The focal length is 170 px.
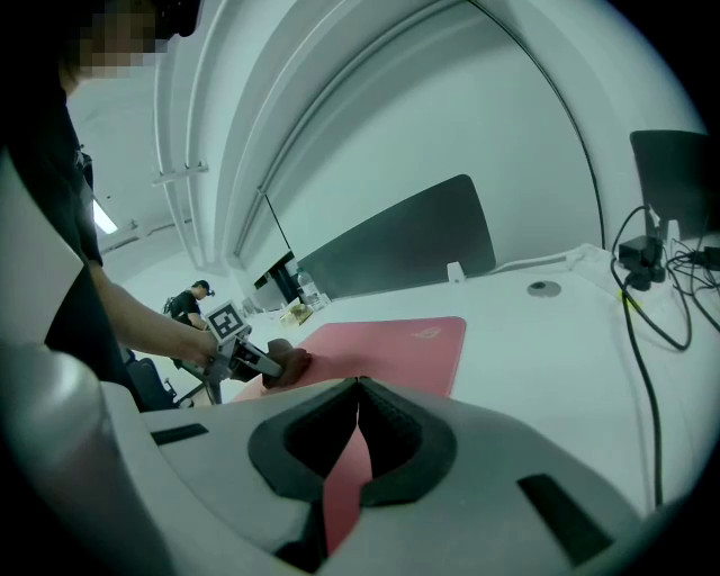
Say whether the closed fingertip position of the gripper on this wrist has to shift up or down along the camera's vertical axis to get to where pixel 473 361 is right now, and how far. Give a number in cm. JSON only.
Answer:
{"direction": "down", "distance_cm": 4.0}

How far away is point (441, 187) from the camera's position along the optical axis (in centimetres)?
33.1

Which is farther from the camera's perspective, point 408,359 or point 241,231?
point 241,231

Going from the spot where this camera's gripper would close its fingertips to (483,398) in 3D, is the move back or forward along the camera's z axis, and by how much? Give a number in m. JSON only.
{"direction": "forward", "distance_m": 0.034}

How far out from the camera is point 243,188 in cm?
108.1

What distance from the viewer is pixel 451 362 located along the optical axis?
0.680ft

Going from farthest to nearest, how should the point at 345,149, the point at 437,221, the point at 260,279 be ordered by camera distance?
the point at 260,279, the point at 345,149, the point at 437,221

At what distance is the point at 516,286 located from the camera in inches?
10.76

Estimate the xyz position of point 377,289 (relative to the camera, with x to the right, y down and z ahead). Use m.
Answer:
(0.067, -0.007, 0.605)

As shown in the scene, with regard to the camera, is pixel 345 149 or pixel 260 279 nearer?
pixel 345 149

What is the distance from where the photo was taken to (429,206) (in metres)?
0.37

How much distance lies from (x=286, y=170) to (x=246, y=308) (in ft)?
6.38

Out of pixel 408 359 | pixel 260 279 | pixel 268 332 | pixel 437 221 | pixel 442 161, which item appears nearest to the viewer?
pixel 408 359

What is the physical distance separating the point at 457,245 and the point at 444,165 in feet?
1.17

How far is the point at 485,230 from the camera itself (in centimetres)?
32.1

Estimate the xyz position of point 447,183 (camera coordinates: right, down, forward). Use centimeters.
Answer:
(19.9, -24.2, 32.0)

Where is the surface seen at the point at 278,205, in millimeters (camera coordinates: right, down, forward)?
(-613, -662, 1152)

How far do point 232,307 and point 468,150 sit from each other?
807mm

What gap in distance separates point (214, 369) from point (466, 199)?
2.068 feet

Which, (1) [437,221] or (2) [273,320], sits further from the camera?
(2) [273,320]

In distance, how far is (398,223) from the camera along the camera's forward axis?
436mm

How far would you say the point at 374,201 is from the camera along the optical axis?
72.2cm

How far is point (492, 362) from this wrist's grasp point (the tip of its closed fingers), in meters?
0.19

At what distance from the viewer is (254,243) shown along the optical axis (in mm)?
1713

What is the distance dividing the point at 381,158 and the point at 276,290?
1.04 m

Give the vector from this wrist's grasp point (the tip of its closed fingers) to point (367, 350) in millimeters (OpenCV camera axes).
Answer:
(24, 64, 223)

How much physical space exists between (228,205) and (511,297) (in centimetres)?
209.0
